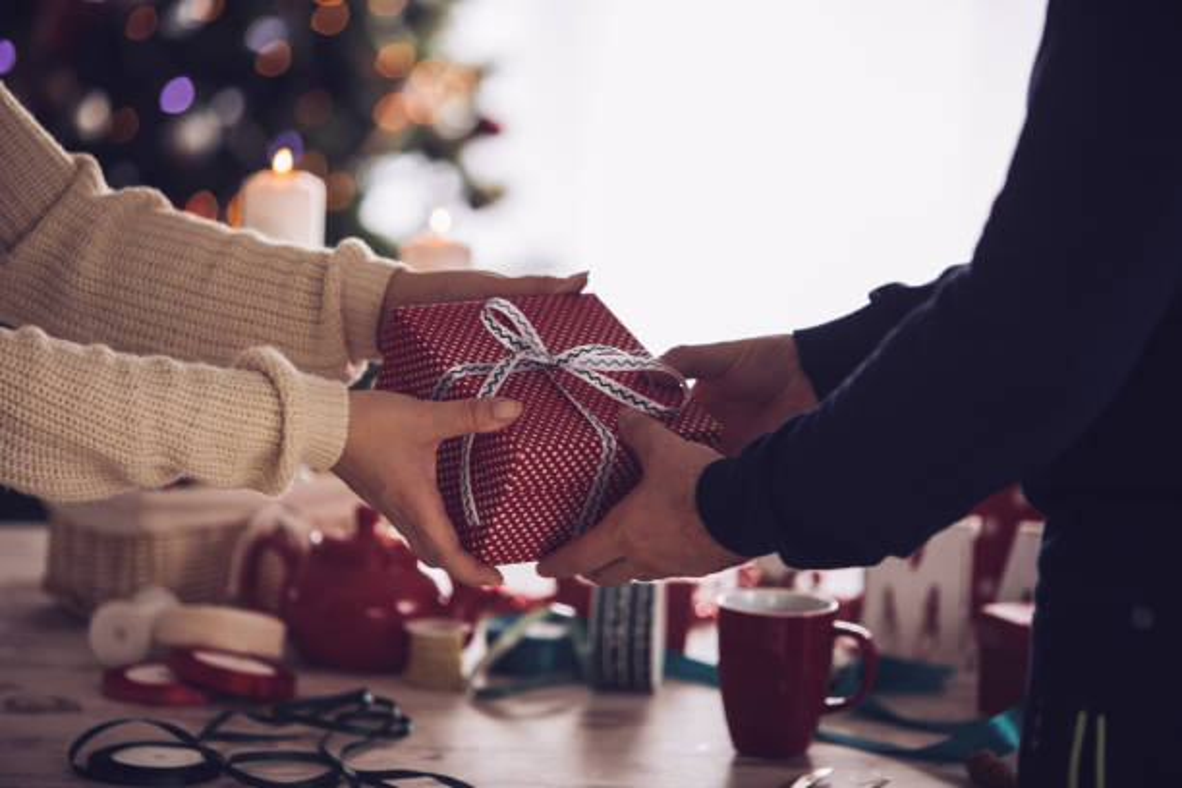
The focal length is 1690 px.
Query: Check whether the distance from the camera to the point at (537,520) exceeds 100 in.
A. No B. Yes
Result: A
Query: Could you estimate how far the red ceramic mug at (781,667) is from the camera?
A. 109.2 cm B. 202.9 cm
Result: A
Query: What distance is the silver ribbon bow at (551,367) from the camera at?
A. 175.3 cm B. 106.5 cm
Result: B
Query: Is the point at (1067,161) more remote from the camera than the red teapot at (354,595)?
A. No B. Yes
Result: A
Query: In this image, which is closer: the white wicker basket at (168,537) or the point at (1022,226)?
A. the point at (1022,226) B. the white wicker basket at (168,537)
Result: A
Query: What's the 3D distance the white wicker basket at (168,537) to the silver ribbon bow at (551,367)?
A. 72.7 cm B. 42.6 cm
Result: B
